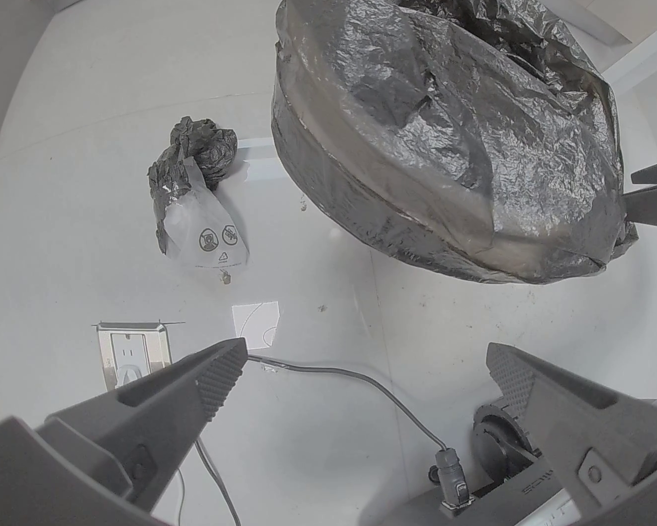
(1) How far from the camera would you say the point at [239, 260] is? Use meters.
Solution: 0.310 meters from the camera.
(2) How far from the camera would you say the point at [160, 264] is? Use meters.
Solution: 0.314 meters from the camera.
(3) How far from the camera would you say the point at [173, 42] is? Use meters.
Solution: 0.327 meters from the camera.
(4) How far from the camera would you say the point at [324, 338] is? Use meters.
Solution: 0.327 meters from the camera.
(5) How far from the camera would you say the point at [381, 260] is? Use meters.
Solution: 0.339 meters from the camera.
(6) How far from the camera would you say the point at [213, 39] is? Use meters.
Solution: 0.334 meters from the camera.
